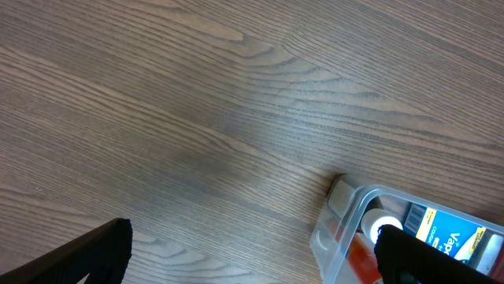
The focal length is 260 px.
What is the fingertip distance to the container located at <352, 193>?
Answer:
7.8 inches from the fingertips.
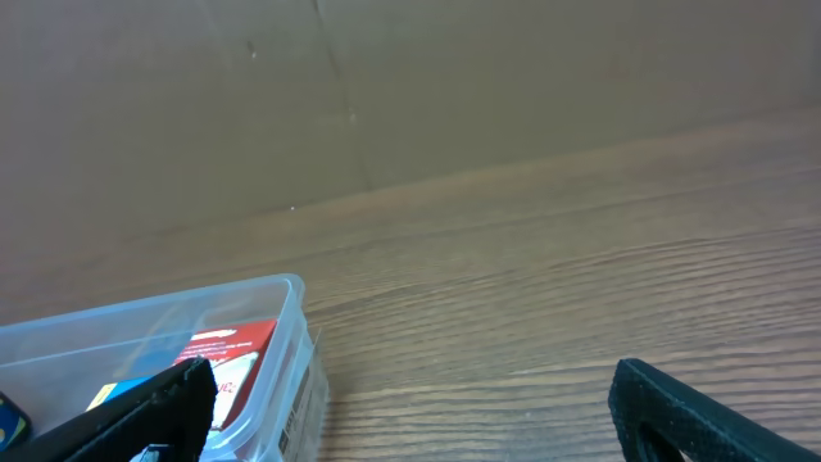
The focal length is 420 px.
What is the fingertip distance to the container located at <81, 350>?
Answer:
13.8 inches from the fingertips.
